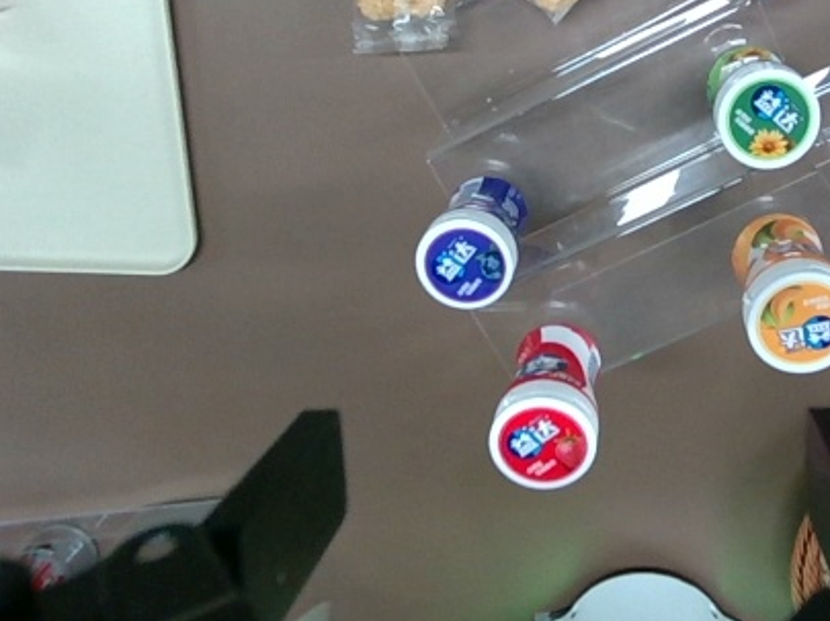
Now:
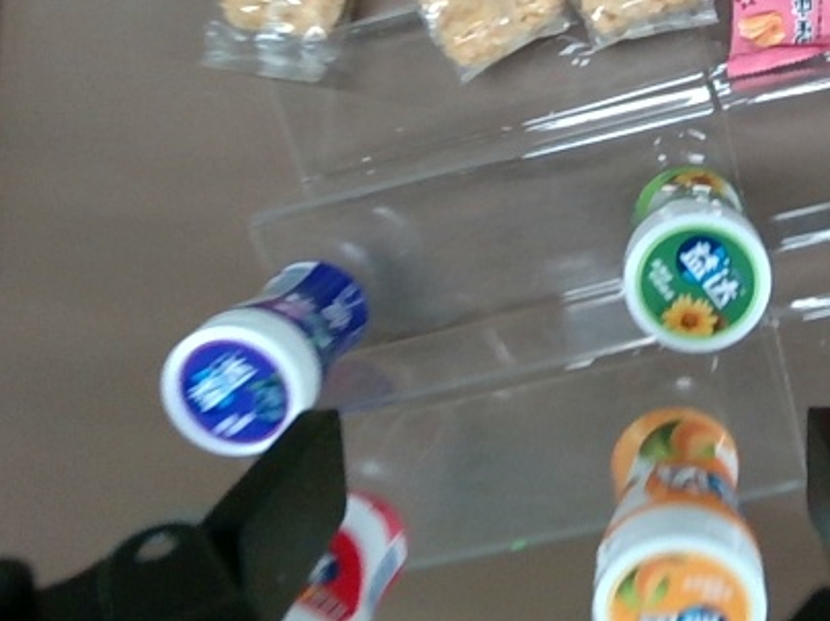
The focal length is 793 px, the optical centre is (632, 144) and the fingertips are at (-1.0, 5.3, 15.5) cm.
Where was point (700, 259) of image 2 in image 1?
[768, 102]
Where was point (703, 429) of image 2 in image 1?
[792, 222]
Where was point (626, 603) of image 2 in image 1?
[768, 324]
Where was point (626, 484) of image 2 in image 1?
[748, 266]
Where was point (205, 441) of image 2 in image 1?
[453, 303]
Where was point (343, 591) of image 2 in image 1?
[574, 374]
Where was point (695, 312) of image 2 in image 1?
[772, 139]
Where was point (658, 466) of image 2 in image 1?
[768, 247]
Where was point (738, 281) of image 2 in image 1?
[797, 112]
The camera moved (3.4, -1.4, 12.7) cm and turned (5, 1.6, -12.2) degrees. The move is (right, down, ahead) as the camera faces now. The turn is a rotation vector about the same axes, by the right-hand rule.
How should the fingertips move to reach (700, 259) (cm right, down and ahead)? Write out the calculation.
In image 1: (768, 102)
Lens distortion: small
With the camera's turn undone = (768, 102) rotated by (-5, -1.6, 12.2) degrees = (744, 198)
Parallax in y = 198 − 259 = -61 px
Pixels from centre = 198 − 144 = 54 px
Depth = (focal length × move down − pixels from centre × move ahead) / parallax = (793 × (-1.4) − 54 × 12.7) / (-61) = (-1110.2 − 685.8) / (-61) = -1796 / (-61) = 29.4 cm
Right of the camera = (x − centre x) × depth / focal length = (700 − 632) × 29.4 / 793 = 2.5 cm
Down from the camera = (y − centre y) × depth / focal length = (259 − 144) × 29.4 / 793 = 4.3 cm
Offset = (right, down, depth) − fingertips = (2.5, 4.3, 29.4) − (-1.0, 5.3, 15.5) = (3.5, -1.0, 13.9) cm
If I closed now, would that point be between the fingertips? no
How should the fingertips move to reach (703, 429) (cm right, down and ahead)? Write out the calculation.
In image 1: (792, 222)
Lens distortion: small
With the camera's turn undone = (792, 222) rotated by (-5, -1.6, 12.2) degrees = (744, 322)
Parallax in y = 322 − 429 = -107 px
Pixels from centre = 322 − 144 = 178 px
Depth = (focal length × move down − pixels from centre × move ahead) / parallax = (793 × (-1.4) − 178 × 12.7) / (-107) = (-1110.2 − 2260.6) / (-107) = -3370.8 / (-107) = 31.5 cm
Right of the camera = (x − centre x) × depth / focal length = (703 − 632) × 31.5 / 793 = 2.8 cm
Down from the camera = (y − centre y) × depth / focal length = (429 − 144) × 31.5 / 793 = 11.3 cm
Offset = (right, down, depth) − fingertips = (2.8, 11.3, 31.5) − (-1.0, 5.3, 15.5) = (3.8, 6.0, 16.0) cm
If I closed now, would that point be between the fingertips? no
